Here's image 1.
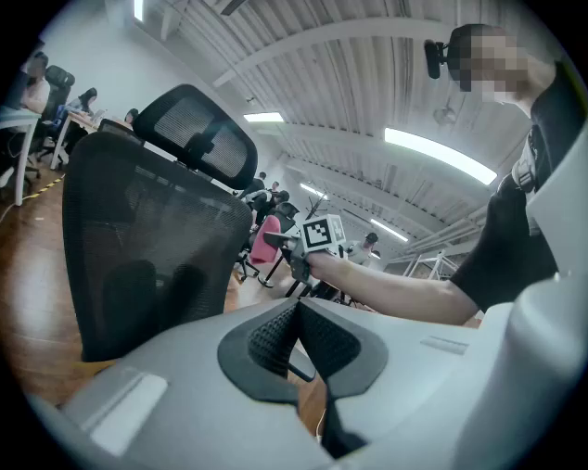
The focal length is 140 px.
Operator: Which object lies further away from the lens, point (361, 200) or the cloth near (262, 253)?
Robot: Point (361, 200)
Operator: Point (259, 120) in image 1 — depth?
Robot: 2.19 meters
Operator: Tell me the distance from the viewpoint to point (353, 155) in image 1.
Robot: 2.49 meters
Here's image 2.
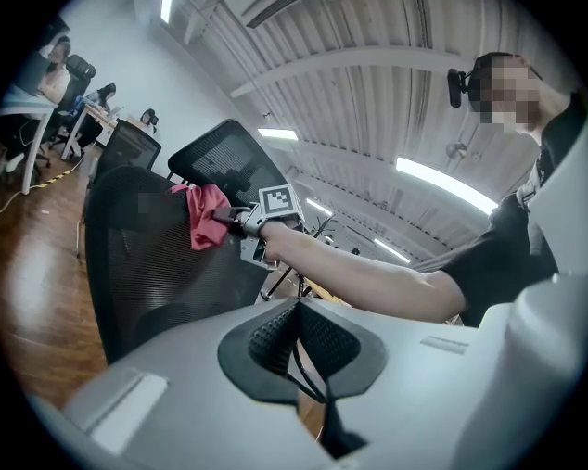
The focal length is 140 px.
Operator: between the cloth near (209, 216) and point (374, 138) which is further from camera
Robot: Point (374, 138)
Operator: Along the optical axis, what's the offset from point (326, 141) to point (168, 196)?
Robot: -2.23 meters
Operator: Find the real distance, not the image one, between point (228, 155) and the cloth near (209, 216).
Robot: 0.14 meters
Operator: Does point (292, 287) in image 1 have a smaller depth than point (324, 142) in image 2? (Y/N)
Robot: Y
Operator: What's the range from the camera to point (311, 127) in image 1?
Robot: 2.40 meters
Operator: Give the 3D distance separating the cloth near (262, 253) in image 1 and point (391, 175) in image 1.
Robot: 3.02 meters
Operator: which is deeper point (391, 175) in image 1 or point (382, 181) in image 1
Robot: Point (382, 181) in image 1
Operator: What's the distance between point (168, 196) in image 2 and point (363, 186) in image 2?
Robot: 3.43 meters
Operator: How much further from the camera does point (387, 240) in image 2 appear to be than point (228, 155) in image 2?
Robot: 3.56 meters
